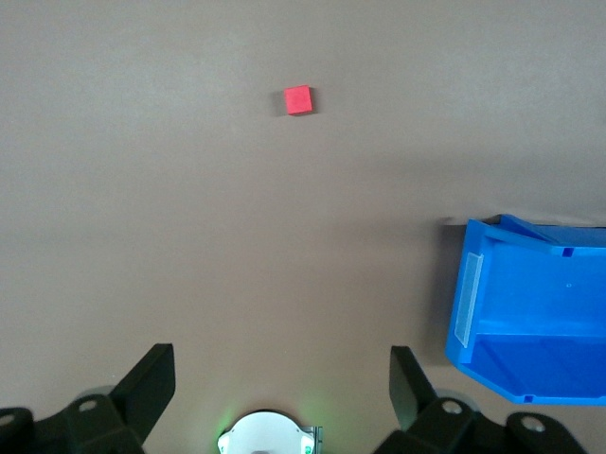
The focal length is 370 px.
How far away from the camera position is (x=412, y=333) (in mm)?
632

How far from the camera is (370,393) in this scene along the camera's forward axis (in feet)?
2.191

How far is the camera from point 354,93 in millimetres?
533

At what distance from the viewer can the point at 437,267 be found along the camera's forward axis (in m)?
0.600

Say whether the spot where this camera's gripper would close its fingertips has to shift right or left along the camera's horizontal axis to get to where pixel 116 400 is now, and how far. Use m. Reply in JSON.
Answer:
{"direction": "left", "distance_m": 0.049}

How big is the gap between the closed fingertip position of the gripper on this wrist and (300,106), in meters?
0.421

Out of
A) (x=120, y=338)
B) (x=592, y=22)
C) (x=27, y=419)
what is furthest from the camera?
(x=120, y=338)

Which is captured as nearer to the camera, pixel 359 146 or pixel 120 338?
pixel 359 146

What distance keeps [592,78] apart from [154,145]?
645mm

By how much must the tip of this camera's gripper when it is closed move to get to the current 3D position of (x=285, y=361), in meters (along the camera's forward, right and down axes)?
(0.489, -0.026, 0.171)

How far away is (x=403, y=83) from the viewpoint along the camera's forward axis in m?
0.528

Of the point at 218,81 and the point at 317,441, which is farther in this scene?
the point at 317,441

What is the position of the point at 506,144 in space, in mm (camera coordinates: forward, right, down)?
(547, 300, -130)

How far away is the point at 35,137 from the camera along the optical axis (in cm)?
55.5

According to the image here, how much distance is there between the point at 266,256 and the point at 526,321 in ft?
1.500

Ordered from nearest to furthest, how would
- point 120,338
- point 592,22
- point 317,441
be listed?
1. point 592,22
2. point 120,338
3. point 317,441

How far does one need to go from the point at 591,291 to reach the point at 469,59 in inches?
17.01

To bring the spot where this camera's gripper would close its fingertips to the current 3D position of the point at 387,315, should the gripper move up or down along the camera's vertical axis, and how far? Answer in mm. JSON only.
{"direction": "down", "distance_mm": 82}

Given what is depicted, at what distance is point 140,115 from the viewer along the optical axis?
54.4 centimetres

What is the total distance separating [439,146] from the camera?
1.802 feet

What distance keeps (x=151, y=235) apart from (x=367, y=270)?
0.358 meters

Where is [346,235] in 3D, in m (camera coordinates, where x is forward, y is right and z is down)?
(0.589, 0.064, 0.008)

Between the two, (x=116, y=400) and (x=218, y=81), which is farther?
(x=218, y=81)

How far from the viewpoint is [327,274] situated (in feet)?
1.991

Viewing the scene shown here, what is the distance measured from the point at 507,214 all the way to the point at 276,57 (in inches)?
16.83

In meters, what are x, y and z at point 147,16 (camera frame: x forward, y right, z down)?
(0.507, -0.221, -0.300)

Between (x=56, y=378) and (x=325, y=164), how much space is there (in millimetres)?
627
